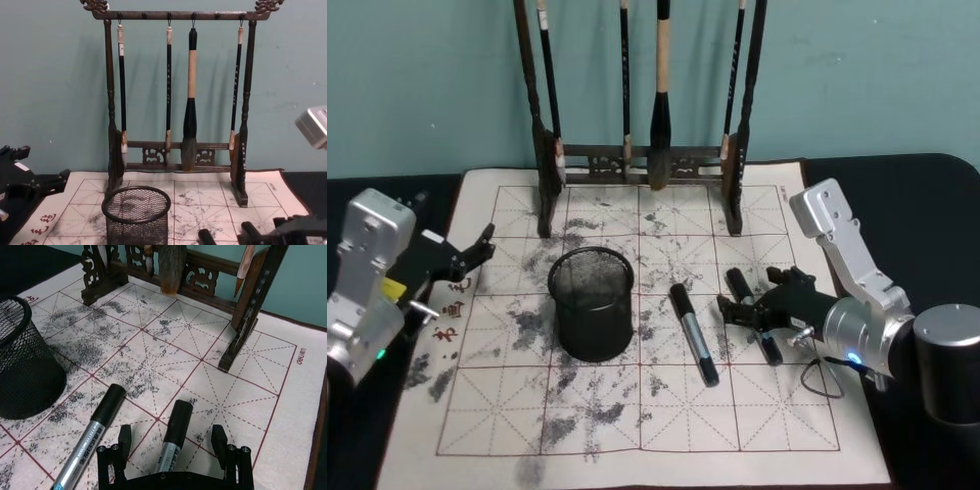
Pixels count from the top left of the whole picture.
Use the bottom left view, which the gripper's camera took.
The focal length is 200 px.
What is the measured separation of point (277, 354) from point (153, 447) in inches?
8.05

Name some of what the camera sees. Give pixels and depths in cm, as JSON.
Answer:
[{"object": "pen holder", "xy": [22, 362], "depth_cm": 17.8}]

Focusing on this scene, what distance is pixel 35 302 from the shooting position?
34.6 cm

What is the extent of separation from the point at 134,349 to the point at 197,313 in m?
0.127

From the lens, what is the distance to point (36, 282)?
0.385m

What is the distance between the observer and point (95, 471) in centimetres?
18.4

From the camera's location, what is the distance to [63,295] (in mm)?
361

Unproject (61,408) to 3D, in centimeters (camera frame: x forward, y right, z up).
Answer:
(22.4, -11.5, -4.5)

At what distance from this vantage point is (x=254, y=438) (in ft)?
0.660

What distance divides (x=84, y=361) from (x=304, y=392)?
274 mm

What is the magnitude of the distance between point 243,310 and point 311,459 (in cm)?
16.3

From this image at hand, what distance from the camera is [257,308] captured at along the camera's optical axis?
21.8cm

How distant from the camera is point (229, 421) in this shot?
21.3cm

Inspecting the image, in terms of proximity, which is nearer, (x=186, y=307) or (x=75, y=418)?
(x=75, y=418)

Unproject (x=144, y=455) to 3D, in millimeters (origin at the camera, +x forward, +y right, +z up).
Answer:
(193, -18, -84)

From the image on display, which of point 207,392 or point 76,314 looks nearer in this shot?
point 207,392

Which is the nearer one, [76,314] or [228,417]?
[228,417]

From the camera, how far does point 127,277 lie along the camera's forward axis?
38.2 centimetres
